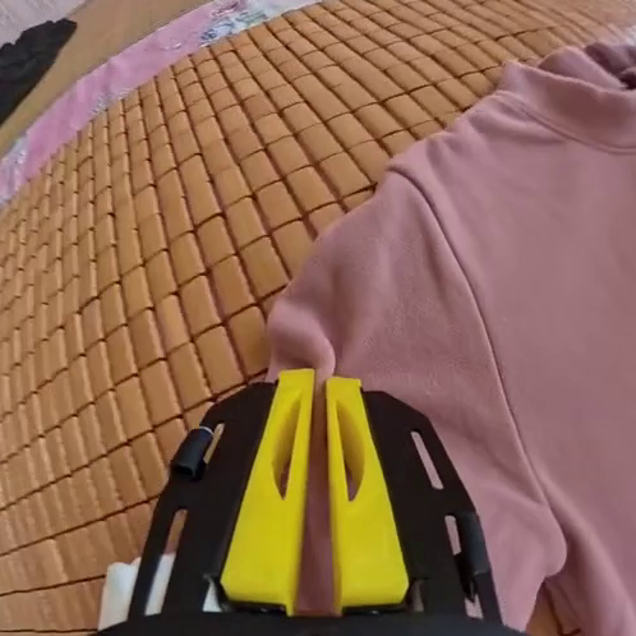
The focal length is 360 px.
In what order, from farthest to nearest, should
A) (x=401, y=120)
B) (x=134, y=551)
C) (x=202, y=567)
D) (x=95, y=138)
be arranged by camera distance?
1. (x=95, y=138)
2. (x=401, y=120)
3. (x=134, y=551)
4. (x=202, y=567)

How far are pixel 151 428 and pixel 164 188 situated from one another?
0.688 feet

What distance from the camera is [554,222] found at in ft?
0.654

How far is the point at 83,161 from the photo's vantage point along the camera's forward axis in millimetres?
372

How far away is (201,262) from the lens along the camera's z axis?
0.859ft

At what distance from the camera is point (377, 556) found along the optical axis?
60mm

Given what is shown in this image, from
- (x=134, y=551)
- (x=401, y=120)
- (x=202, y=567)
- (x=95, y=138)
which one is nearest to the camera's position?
(x=202, y=567)

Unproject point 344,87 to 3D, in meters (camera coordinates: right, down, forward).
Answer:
(0.023, -0.213, 0.299)

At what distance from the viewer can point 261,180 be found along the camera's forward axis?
0.903ft

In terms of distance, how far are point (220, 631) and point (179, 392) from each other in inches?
8.04

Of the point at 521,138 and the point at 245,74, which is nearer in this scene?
the point at 521,138

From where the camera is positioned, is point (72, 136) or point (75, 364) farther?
point (72, 136)

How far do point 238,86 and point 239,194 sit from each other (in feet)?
0.528

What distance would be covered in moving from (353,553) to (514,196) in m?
0.239

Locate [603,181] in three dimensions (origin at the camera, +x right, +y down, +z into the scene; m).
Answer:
(0.197, -0.103, 0.198)

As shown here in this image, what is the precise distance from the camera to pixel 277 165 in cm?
27.8

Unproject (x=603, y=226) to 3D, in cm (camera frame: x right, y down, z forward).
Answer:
(18.3, -6.6, 18.8)

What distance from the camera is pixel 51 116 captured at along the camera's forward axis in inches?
18.57

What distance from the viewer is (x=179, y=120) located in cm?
33.8

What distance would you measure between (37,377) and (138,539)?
187 mm

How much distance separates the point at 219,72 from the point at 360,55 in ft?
0.524

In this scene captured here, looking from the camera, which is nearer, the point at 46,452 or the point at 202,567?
the point at 202,567

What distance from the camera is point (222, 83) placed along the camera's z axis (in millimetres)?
346
